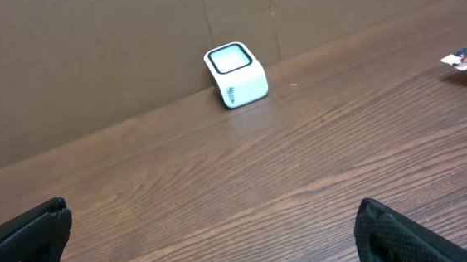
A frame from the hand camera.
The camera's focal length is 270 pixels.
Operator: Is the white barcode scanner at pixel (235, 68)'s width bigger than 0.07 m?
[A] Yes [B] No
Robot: A
